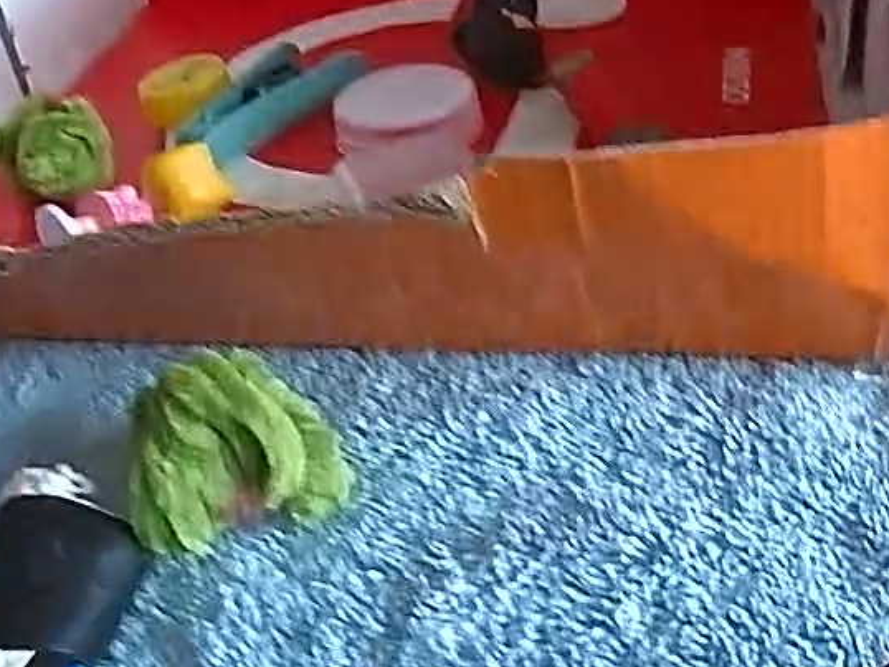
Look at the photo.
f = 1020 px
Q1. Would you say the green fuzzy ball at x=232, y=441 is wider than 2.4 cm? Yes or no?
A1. yes

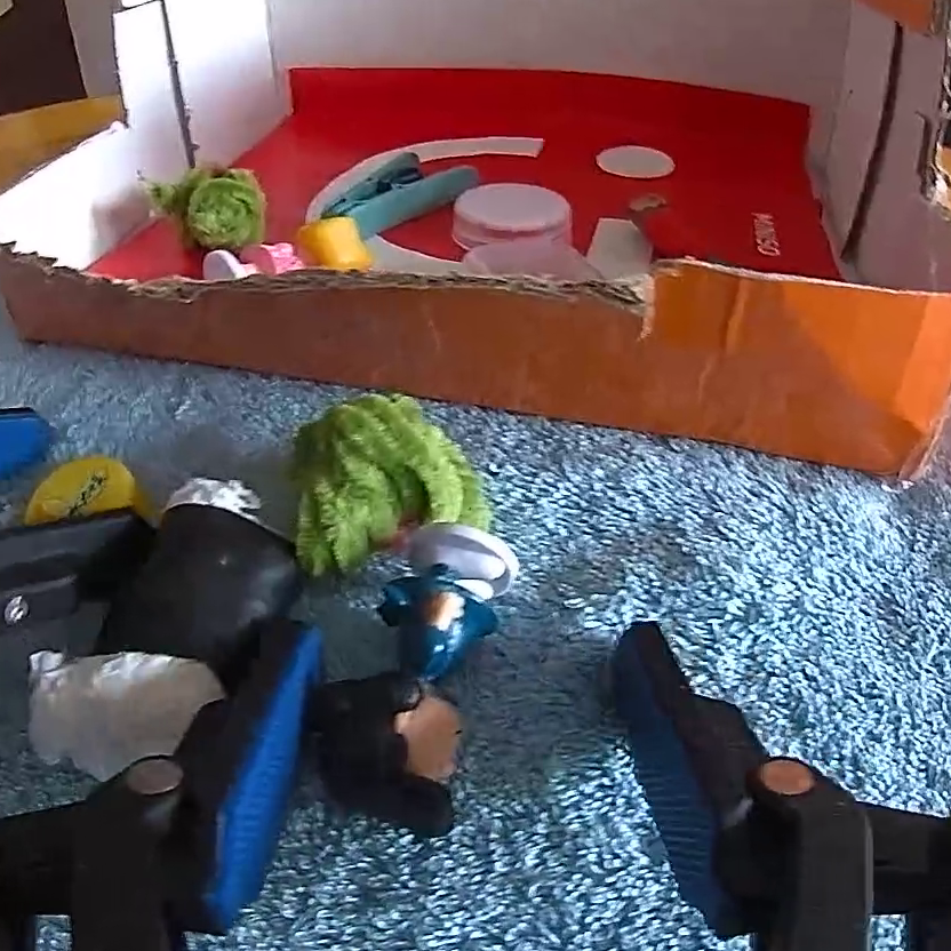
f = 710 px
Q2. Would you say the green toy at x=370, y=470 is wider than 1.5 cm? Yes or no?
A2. yes

